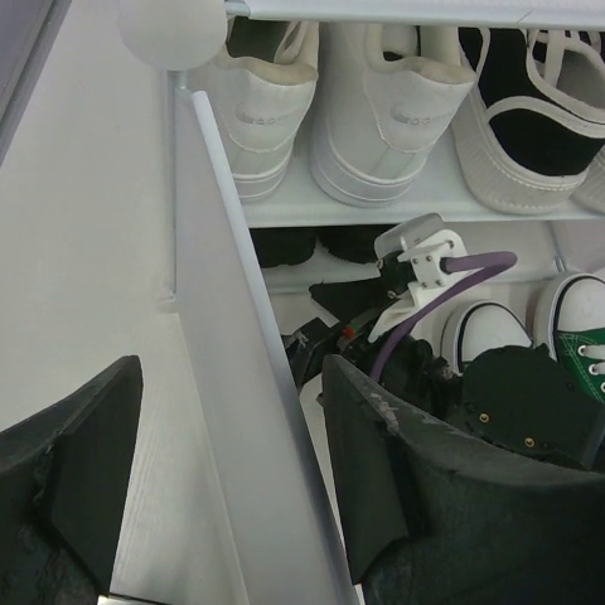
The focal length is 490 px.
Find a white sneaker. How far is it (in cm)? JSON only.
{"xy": [396, 81], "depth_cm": 24.5}
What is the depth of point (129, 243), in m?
0.476
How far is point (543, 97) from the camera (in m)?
0.298
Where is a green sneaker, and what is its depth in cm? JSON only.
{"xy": [584, 320], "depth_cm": 44.6}
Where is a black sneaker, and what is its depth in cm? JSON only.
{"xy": [545, 107], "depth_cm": 29.8}
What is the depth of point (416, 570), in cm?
7.2
